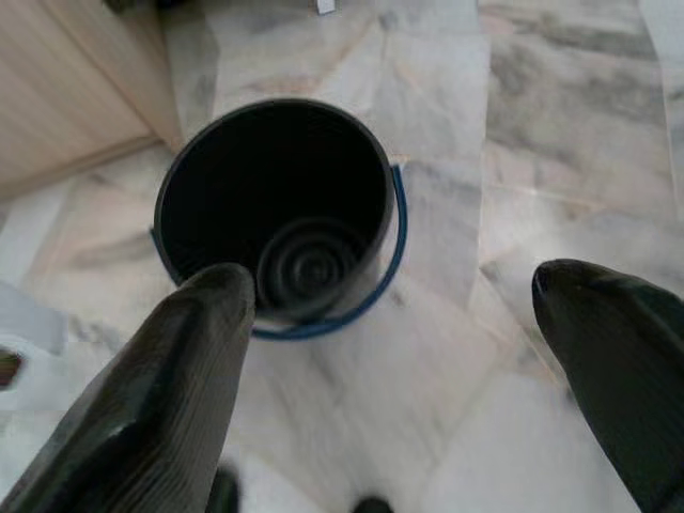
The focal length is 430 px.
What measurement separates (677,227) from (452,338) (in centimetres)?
43.8

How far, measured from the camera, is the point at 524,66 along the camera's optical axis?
88.0 centimetres

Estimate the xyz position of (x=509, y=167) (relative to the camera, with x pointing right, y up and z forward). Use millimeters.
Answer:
(321, 157, 808)

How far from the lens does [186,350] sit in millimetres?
63

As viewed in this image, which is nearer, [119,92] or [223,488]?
[223,488]

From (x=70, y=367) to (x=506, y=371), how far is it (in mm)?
762

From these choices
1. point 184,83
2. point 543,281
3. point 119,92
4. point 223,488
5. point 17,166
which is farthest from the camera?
point 184,83

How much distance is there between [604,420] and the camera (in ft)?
0.260

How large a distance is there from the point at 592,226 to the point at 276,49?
0.752m

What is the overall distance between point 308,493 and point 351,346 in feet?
0.756

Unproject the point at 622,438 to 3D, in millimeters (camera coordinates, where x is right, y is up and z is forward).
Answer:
(49, -32, 74)

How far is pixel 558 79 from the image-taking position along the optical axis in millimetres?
861

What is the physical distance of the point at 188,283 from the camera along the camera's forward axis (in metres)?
0.081

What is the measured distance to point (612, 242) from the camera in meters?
0.740

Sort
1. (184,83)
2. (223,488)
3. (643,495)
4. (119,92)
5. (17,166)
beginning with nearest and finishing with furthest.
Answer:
(643,495) → (223,488) → (119,92) → (17,166) → (184,83)

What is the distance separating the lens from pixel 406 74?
0.907 meters

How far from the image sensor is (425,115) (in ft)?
2.848

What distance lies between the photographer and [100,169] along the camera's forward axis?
0.939 metres

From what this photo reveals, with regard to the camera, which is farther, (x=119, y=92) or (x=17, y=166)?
(x=17, y=166)

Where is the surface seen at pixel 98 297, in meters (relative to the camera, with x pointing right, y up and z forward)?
(-0.461, -0.091, 0.832)

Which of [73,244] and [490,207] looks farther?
[73,244]

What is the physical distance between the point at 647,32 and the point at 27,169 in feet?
4.128

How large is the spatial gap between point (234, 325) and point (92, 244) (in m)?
0.926
